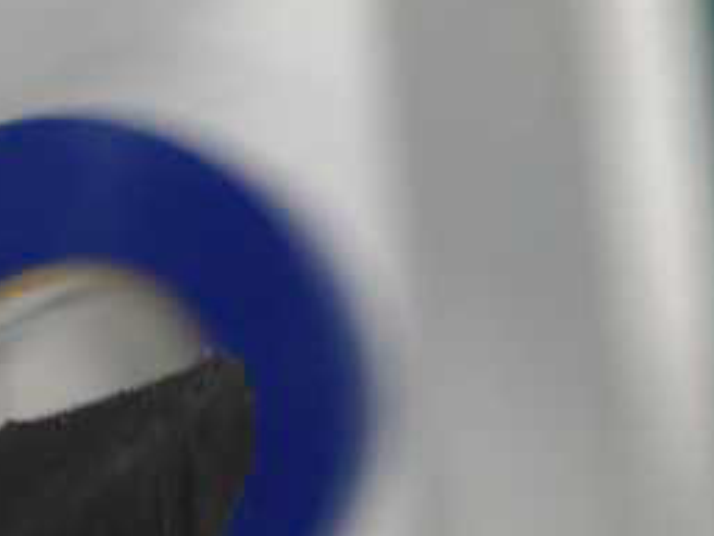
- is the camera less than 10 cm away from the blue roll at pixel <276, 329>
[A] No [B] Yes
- A
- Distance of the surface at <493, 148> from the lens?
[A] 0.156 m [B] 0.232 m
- B
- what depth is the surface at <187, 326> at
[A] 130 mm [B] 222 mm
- B
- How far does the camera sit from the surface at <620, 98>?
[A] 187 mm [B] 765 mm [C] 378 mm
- A
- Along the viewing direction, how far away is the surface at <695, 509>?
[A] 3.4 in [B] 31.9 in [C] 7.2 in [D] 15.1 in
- C
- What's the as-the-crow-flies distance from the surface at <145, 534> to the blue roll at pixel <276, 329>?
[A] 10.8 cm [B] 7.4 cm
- B
